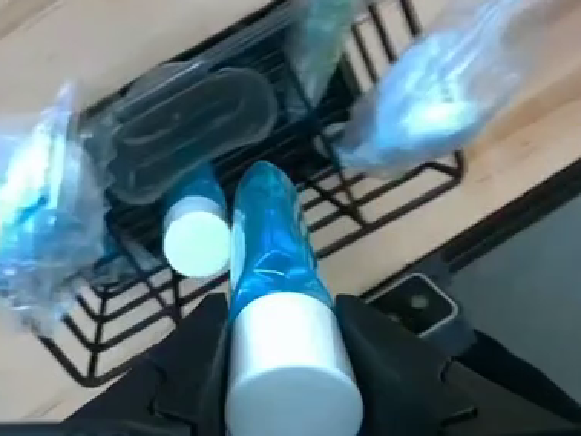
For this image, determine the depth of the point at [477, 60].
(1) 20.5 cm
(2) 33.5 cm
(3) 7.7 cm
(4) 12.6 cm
(3)
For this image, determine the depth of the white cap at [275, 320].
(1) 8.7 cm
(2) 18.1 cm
(1)
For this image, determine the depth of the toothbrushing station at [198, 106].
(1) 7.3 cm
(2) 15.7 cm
(2)
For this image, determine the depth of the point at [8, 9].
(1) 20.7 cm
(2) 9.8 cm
(1)
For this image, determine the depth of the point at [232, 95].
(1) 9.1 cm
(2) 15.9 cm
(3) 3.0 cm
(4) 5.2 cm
(2)
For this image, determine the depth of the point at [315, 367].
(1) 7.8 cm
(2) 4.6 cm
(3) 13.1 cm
(1)
